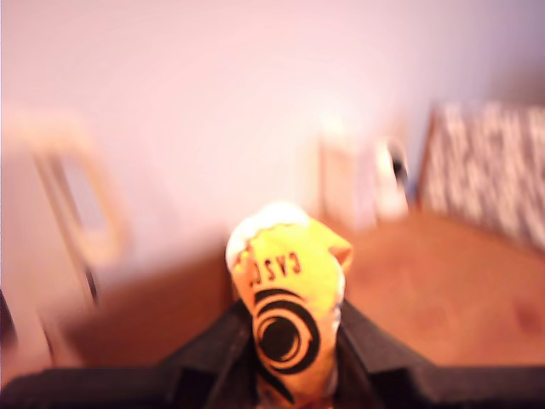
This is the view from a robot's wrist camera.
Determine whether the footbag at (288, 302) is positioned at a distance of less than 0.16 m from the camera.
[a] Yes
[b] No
a
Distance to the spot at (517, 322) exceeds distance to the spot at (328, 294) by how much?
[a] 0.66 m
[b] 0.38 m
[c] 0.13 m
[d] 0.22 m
b
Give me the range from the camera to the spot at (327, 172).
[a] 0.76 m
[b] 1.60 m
a
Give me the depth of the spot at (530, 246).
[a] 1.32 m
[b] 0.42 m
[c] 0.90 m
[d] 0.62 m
d
